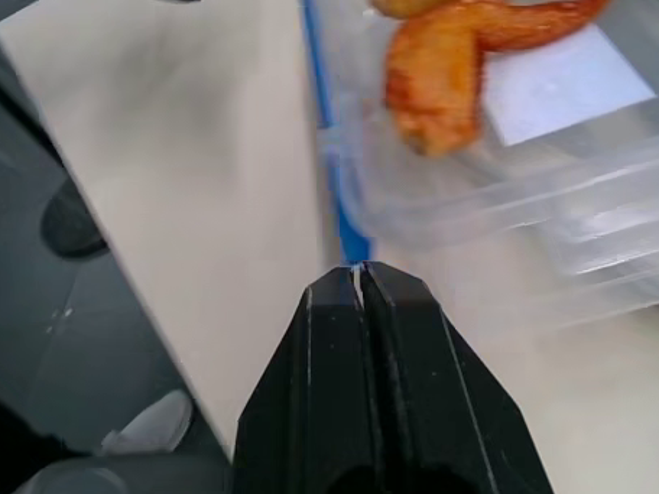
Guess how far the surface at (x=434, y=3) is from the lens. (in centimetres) 22.6 cm
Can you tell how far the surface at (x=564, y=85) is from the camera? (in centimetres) 21.8 cm
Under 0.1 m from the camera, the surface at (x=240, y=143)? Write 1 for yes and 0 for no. 0
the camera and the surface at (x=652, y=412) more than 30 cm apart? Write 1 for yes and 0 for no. 0
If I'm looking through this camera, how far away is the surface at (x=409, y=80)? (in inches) 8.4 in
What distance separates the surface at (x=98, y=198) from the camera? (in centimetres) 30.4 cm
